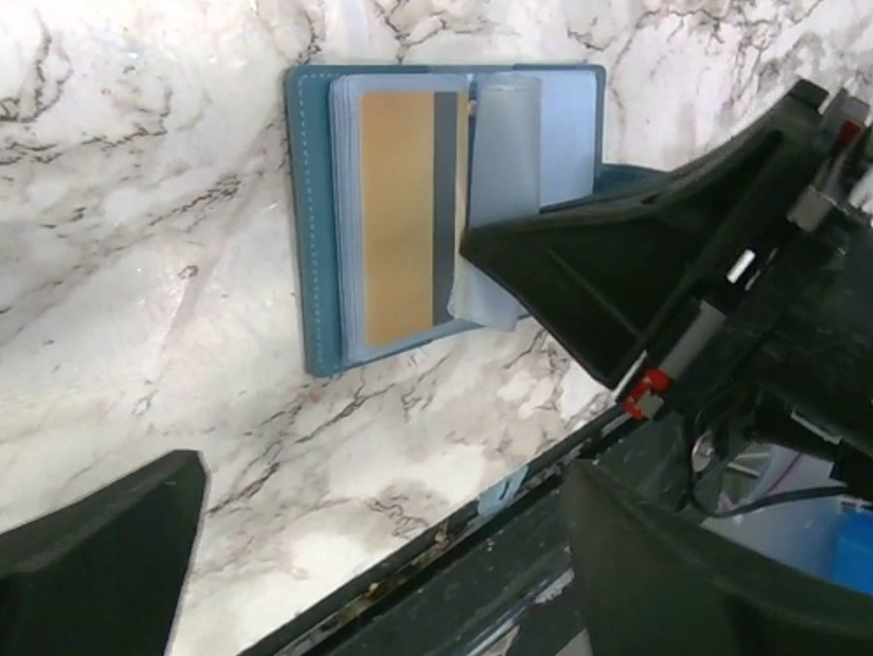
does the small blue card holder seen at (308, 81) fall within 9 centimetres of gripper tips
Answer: No.
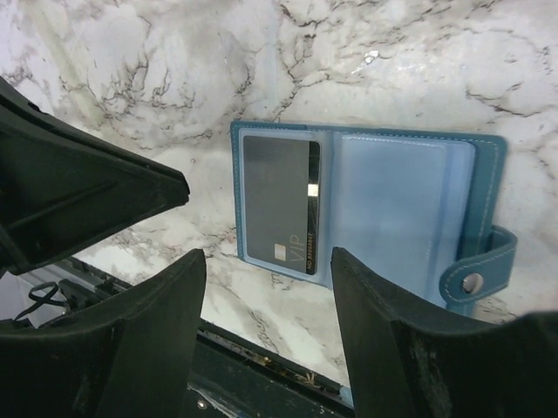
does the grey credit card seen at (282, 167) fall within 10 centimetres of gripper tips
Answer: Yes.
